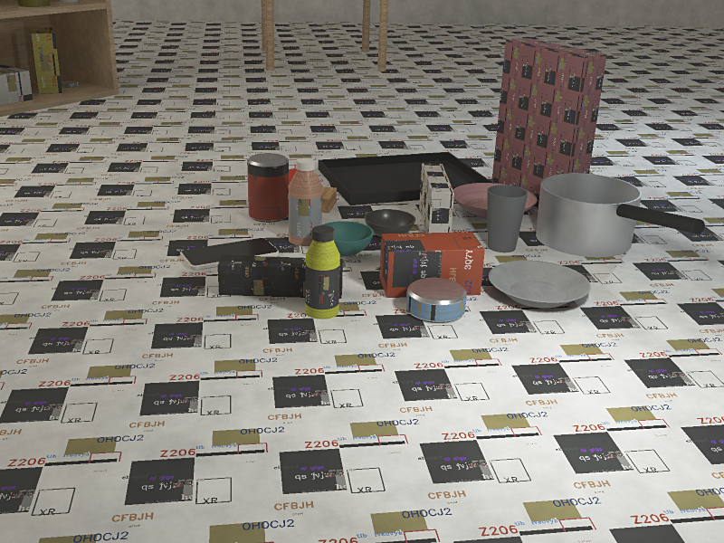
For the bottle located at column 322, row 274, is its width over 2.1 centimetres?
[A] Yes
[B] No
Answer: [A] Yes
Give the true size of the bottle located at column 322, row 274 along its longest axis.
[A] 29 centimetres
[B] 13 centimetres
Answer: [B] 13 centimetres
Which one is deeper in the image, the bottle located at column 322, row 274 or the box located at column 546, row 112?
[A] the bottle
[B] the box
Answer: [B] the box
